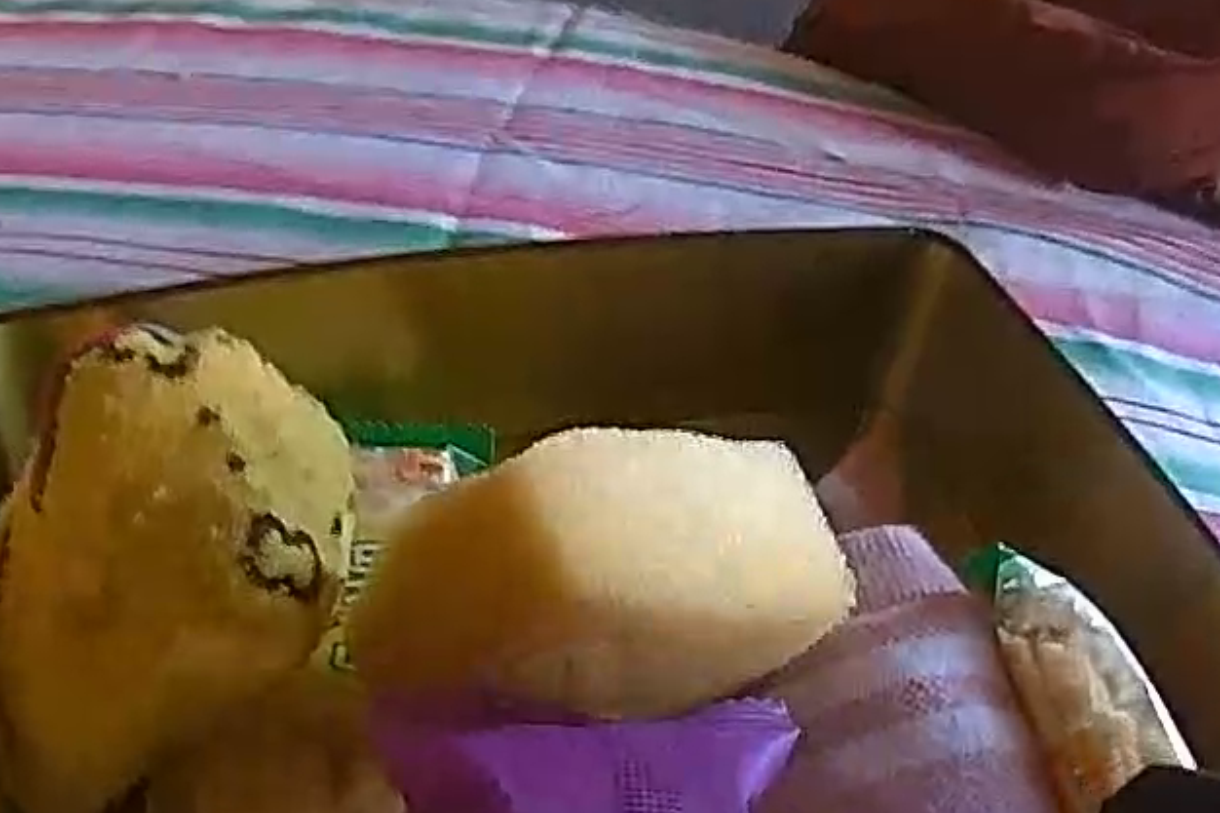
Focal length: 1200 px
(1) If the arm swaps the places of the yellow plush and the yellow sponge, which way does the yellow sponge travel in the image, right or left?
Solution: Left
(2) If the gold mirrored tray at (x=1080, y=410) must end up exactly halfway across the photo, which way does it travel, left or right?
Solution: Left
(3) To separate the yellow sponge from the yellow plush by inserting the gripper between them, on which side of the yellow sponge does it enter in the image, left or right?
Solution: Left
